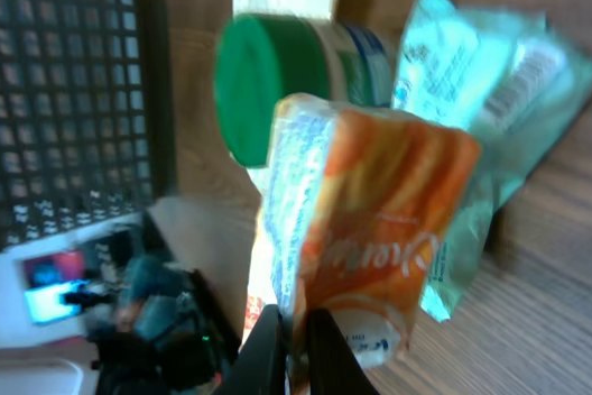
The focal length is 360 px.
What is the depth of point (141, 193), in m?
0.597
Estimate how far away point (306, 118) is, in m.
0.081
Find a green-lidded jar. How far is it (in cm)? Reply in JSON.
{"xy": [286, 54], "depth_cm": 13.3}
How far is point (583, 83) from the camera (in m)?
0.115
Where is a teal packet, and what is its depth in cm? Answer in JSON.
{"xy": [496, 80], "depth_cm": 12.7}
